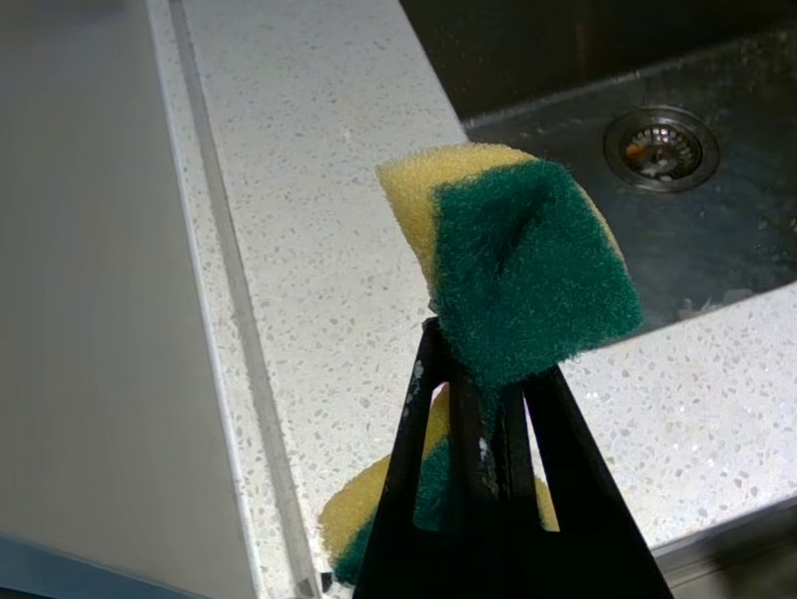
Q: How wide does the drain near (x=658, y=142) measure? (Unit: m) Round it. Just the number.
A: 0.11
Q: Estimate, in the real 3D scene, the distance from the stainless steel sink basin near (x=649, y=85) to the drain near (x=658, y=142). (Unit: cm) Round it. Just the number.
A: 8
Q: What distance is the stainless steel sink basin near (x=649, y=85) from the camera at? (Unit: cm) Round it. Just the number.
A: 71
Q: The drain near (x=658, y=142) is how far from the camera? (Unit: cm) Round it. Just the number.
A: 68
